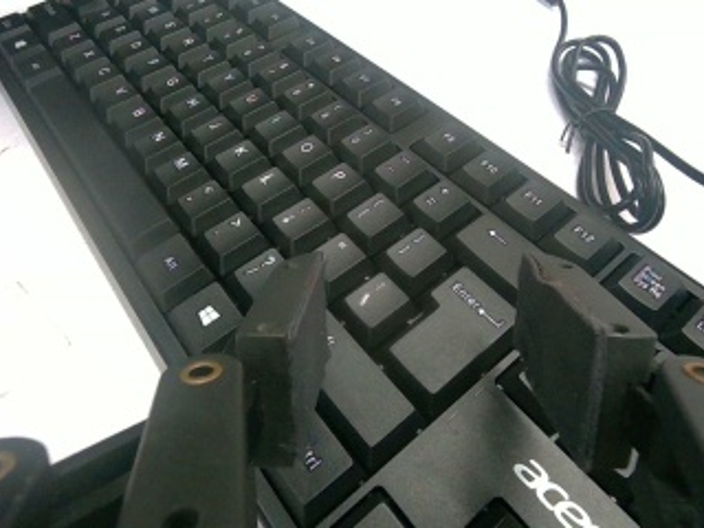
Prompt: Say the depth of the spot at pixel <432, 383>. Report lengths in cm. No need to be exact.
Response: 12 centimetres.

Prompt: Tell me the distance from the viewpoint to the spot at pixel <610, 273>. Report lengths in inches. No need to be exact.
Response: 5 inches.

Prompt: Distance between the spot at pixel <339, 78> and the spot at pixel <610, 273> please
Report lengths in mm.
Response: 126 millimetres.

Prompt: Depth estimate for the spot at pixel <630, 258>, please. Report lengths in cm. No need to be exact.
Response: 13 centimetres.

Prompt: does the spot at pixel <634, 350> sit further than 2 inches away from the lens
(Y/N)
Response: Y.

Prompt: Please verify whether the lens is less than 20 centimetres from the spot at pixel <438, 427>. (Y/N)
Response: Y.

